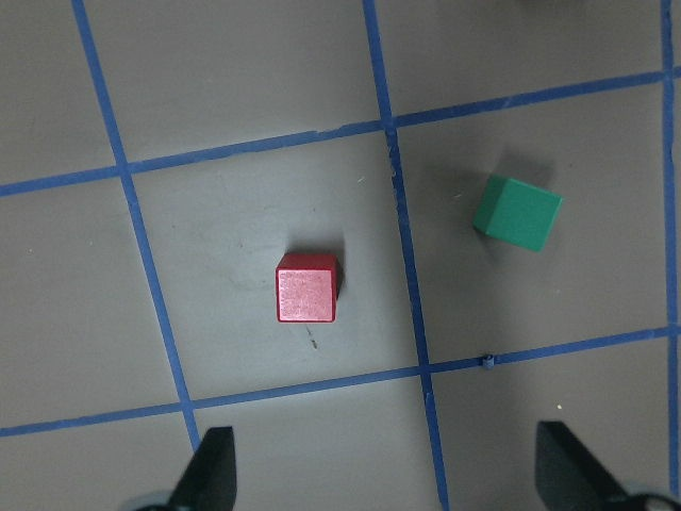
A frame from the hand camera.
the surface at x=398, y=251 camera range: 456mm
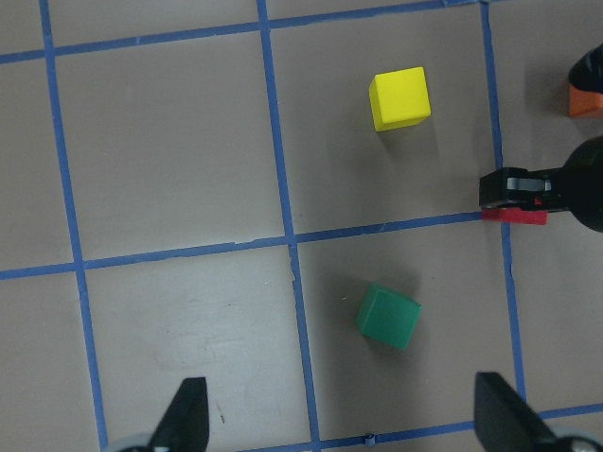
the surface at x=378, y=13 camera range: 483mm
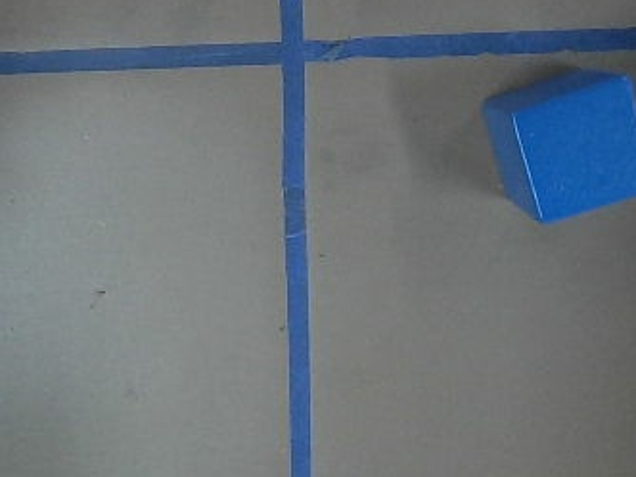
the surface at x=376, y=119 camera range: 408mm
